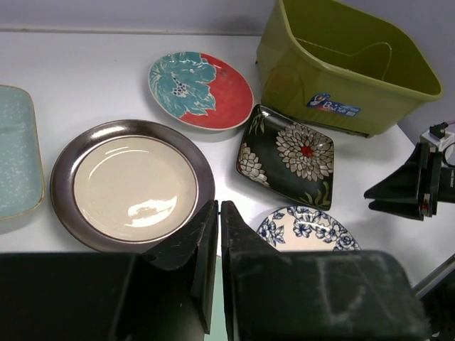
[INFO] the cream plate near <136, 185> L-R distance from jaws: 133 millimetres left.
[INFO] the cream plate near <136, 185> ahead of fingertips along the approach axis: 166 millimetres.
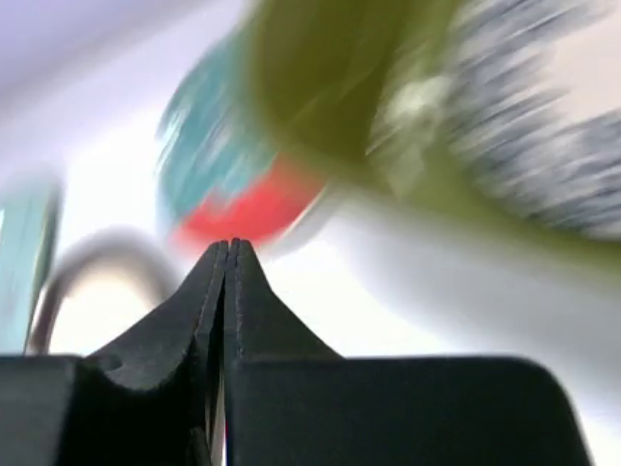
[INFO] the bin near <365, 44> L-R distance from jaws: 76 millimetres right.
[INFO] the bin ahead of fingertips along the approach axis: 205 millimetres.
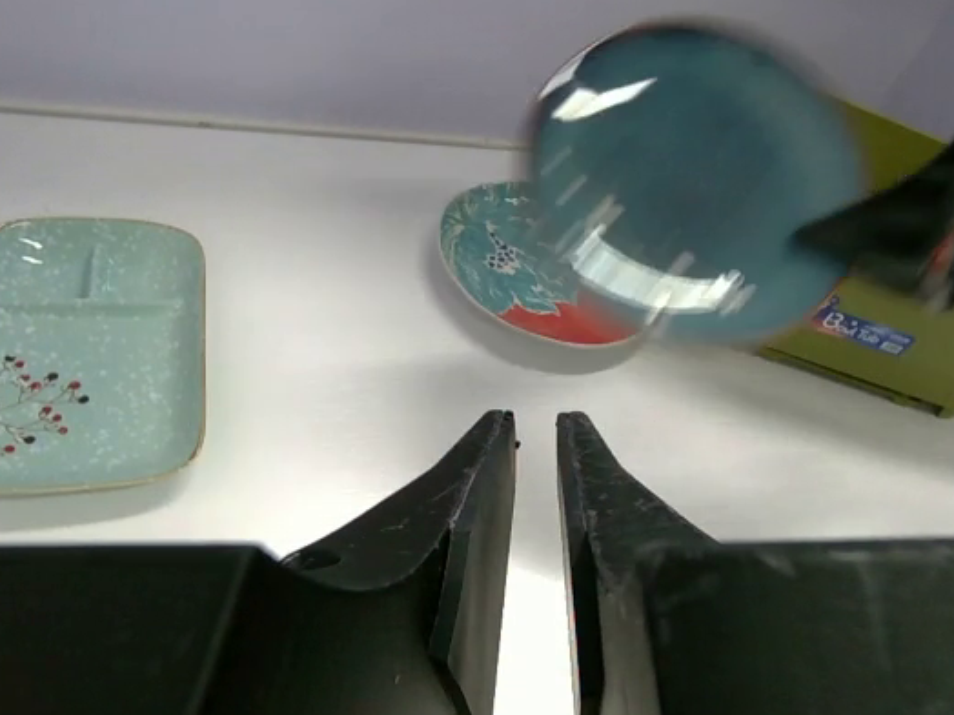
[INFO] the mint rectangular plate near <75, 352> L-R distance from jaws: 296 millimetres left.
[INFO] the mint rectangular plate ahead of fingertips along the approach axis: 193 millimetres.
